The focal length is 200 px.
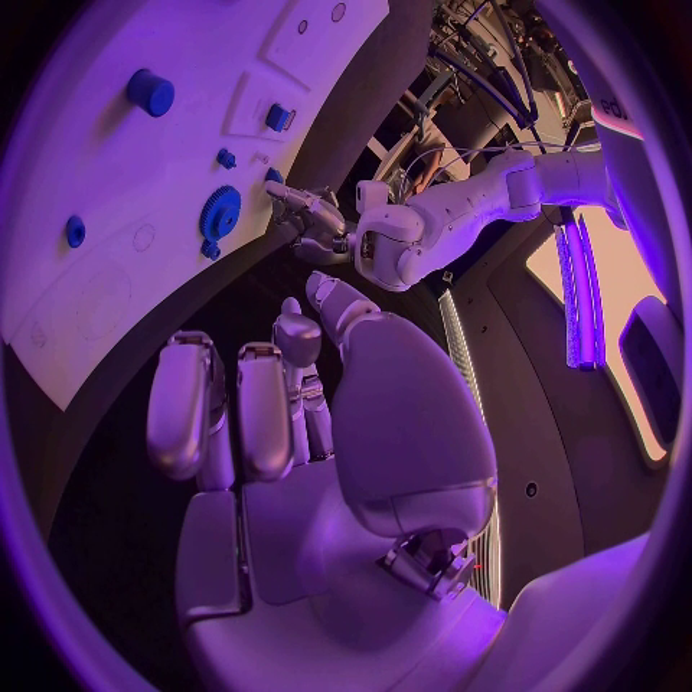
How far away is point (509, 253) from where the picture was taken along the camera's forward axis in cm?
194.3

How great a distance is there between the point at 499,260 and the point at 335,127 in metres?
2.90

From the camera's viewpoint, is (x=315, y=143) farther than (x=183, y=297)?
Yes

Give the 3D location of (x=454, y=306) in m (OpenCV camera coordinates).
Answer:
(1.622, -0.451, 2.470)

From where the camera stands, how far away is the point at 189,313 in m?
0.27

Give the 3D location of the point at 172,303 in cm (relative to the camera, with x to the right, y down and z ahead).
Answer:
(-23.5, -4.8, 21.0)

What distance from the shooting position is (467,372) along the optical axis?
1782mm

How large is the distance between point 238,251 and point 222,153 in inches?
7.61

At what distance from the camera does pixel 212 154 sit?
0.13m

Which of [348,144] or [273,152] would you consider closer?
[273,152]

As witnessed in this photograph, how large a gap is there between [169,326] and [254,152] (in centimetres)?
23.4

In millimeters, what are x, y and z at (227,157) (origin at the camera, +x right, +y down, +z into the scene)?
(-111, -148, 138)

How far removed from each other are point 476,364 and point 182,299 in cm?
223.1

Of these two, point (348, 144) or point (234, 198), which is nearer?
point (234, 198)

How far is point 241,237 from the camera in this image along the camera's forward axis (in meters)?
0.29

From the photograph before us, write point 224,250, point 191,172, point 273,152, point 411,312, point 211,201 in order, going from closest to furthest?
point 191,172
point 211,201
point 273,152
point 224,250
point 411,312

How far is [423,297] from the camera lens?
8.037ft

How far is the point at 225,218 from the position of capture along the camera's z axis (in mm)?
189

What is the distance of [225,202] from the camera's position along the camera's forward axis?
179 millimetres

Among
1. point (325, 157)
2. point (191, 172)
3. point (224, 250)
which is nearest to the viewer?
point (191, 172)

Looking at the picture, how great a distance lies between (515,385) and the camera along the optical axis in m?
1.25

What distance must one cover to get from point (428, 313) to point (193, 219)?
2584 mm

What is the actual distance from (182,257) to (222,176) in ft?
0.29
